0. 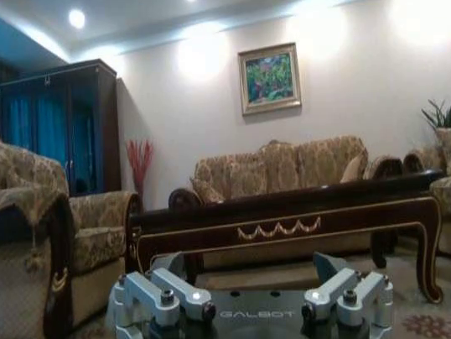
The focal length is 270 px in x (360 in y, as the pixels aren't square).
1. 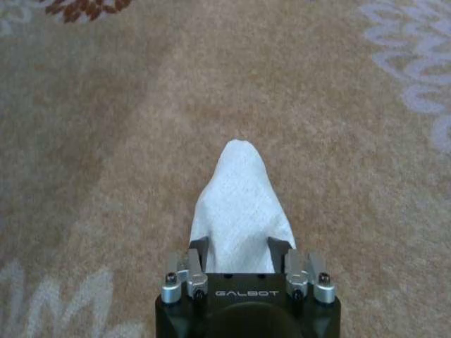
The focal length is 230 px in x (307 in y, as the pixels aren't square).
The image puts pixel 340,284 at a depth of 0.2 m.
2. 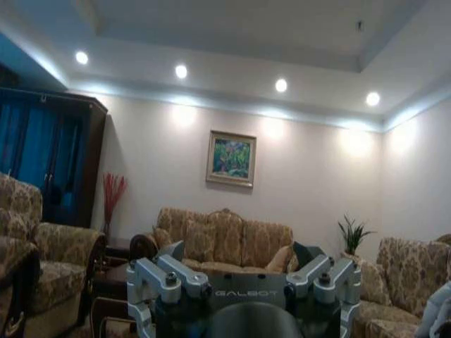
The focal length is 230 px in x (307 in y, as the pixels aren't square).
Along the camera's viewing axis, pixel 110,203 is 3.5 m out.
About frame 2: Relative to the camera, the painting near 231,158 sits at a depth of 3.8 m.
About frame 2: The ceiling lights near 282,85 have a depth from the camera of 3.5 m.
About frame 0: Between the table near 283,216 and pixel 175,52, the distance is 3.0 m.
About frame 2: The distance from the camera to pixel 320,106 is 3.9 m.
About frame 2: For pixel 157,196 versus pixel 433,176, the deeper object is pixel 157,196.
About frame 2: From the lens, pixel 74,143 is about 3.4 m away.
